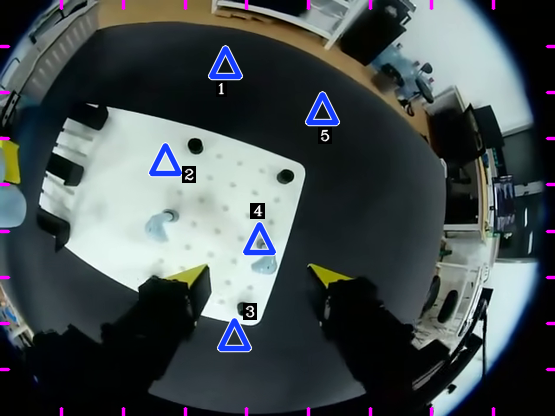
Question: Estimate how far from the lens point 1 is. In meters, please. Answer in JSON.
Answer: {"answer_m": 0.164}

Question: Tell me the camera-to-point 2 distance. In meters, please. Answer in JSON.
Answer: {"answer_m": 0.139}

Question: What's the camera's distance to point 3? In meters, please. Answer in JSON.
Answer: {"answer_m": 0.145}

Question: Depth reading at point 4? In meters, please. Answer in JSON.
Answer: {"answer_m": 0.153}

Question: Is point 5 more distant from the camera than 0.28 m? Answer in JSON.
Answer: {"answer": false}

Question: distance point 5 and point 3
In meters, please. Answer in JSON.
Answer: {"answer_m": 0.263}

